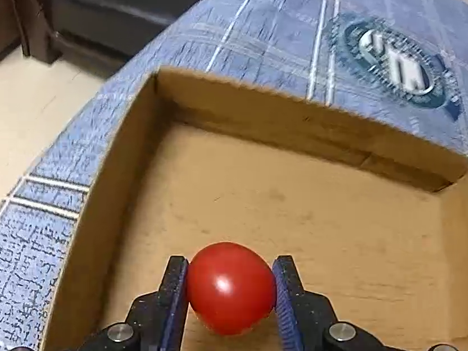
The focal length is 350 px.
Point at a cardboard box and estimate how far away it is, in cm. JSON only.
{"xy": [378, 212], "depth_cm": 19.4}
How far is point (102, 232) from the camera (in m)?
0.138
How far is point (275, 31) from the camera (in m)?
0.273
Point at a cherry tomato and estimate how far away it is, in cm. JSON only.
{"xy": [231, 290], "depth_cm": 10.3}
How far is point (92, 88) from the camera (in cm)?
120.7
